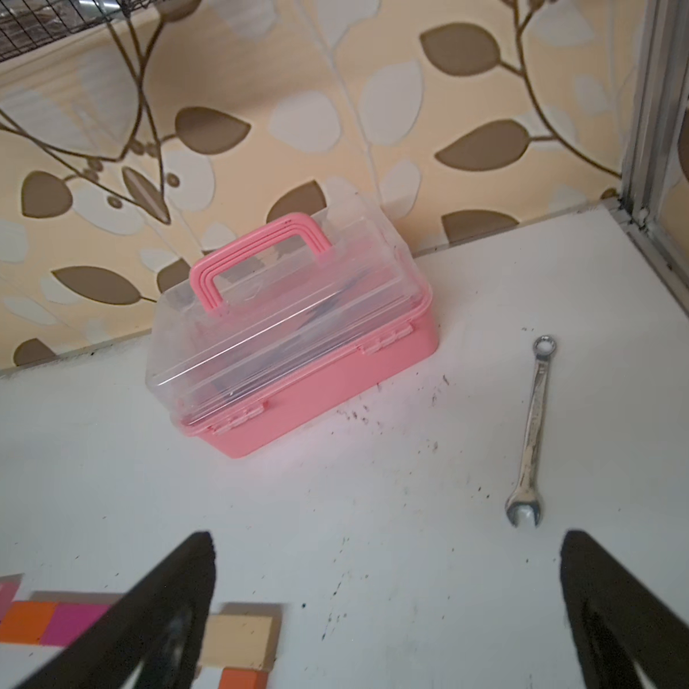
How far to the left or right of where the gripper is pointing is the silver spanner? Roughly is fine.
0.13 meters to the right.
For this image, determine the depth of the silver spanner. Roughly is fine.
0.33 meters.
